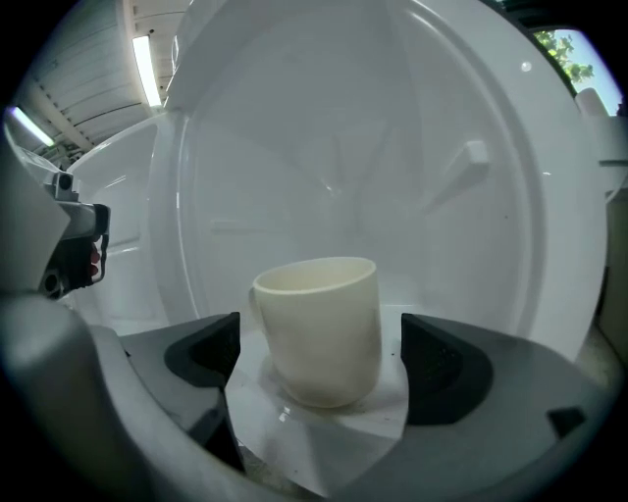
Q1. Estimate how far from the lens the spot at (187, 170) is. In cm, please. A rough figure will do. Just the number.
A1. 14

Q2. Estimate how far from the lens the spot at (196, 149) is. In cm, please. A rough figure will do. Just the number.
A2. 15

Q3. Estimate how far from the lens the spot at (203, 151) is. In cm, please. A rough figure will do. Just the number.
A3. 15

Q4. Estimate how far from the lens the spot at (193, 253) is. In cm, please. A rough figure will do. Just the number.
A4. 16

Q5. Estimate how far from the lens the spot at (193, 316) is. In cm, please. A rough figure will do. Just the number.
A5. 15

